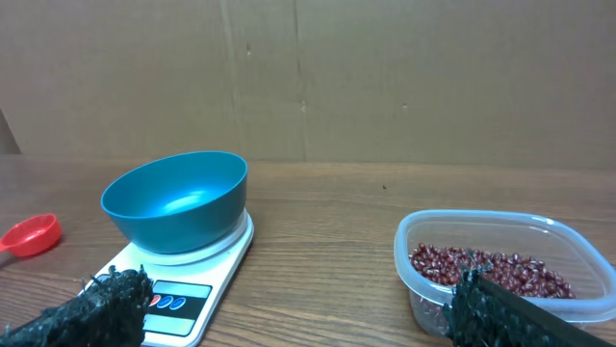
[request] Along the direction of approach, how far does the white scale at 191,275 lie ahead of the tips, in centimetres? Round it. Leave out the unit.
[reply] 19
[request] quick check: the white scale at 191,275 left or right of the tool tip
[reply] left
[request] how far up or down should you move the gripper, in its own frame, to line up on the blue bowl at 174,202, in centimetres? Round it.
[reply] down: 15
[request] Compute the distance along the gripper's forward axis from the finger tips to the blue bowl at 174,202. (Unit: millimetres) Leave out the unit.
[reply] 305
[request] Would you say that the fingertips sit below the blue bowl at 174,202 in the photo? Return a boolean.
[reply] True
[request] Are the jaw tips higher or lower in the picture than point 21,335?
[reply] Higher
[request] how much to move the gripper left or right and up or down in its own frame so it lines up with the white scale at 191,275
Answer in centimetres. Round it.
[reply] left: 12 / down: 17
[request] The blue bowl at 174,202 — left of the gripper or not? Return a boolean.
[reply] True
